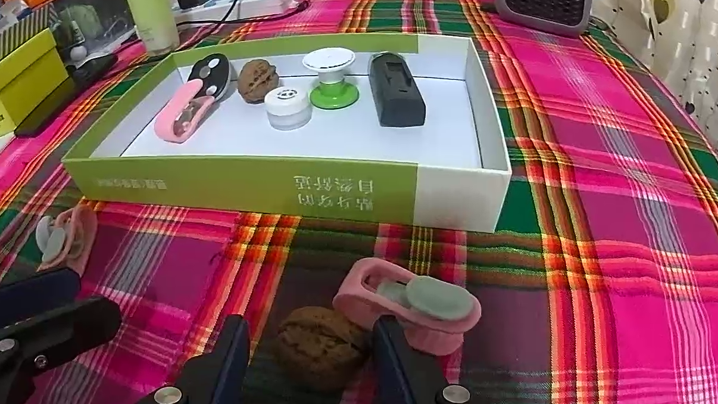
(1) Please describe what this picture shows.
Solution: A dark gripper is positioned over a walnut and a pink clip on a colorful plaid cloth, with a shallow green and white box of small objects behind them.
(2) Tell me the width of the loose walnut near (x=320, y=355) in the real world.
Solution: 2.9 cm
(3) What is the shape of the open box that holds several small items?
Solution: Rectangular and shallow
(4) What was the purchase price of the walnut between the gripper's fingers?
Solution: The photo cannot show its price.
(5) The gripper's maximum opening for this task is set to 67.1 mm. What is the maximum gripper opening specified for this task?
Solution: 67.1 mm
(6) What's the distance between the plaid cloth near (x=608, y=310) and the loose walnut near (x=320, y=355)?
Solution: 12.0 cm
